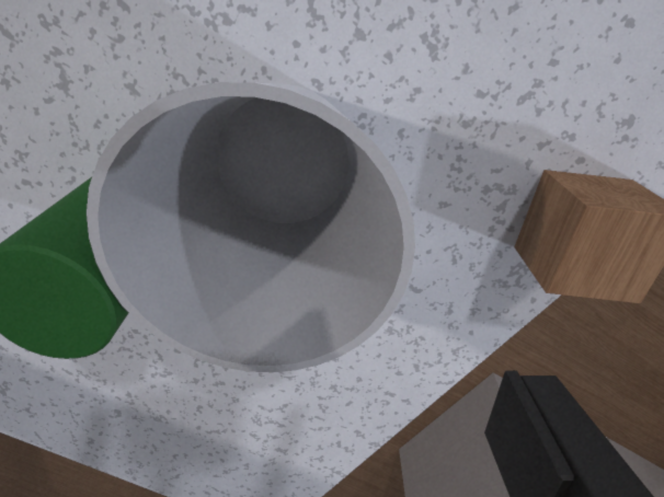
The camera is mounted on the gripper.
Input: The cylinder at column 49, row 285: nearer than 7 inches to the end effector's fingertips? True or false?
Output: true
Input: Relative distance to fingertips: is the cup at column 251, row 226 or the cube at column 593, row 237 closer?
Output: the cup
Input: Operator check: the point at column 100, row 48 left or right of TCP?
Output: left
